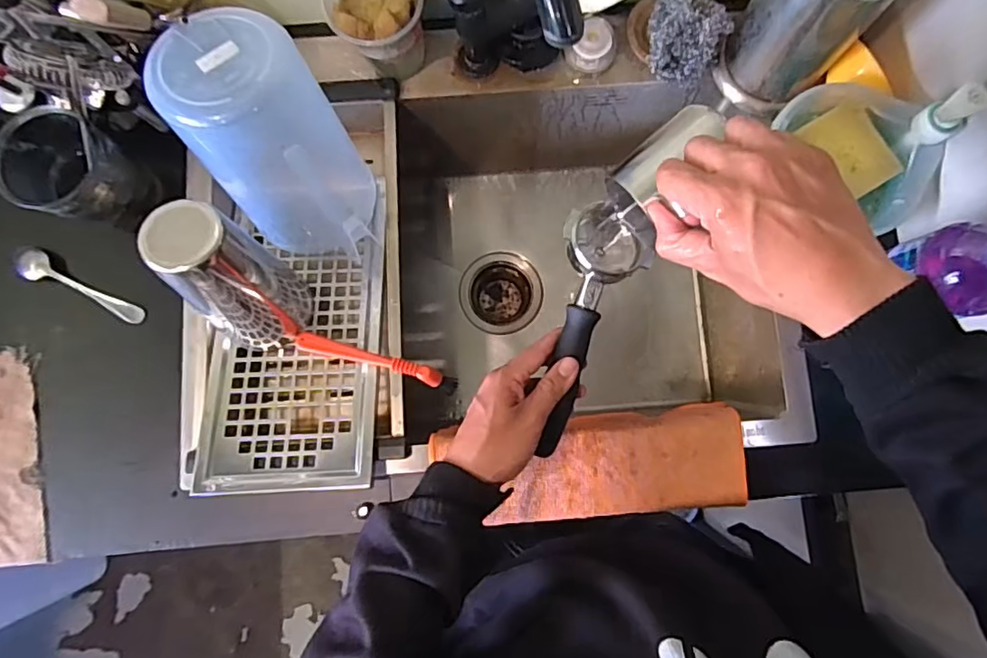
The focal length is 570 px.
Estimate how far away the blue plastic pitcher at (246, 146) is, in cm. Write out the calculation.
Edges: (165, 31), (357, 255)
Physical size parallel to the image plane: about 26.4 cm
Size in the image = sqrt((357 - 165)^2 + (255 - 31)^2) = 295 px
Distance = focal length * physical size / size in the image = 570 * 26.4 / 295 = 51.0 cm
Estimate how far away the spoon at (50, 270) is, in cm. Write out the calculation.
Edges: (17, 256), (145, 320)
Physical size parallel to the image plane: about 13.8 cm
Size in the image = sqrt((145 - 17)^2 + (320 - 256)^2) = 143 px
Distance = focal length * physical size / size in the image = 570 * 13.8 / 143 = 55.0 cm
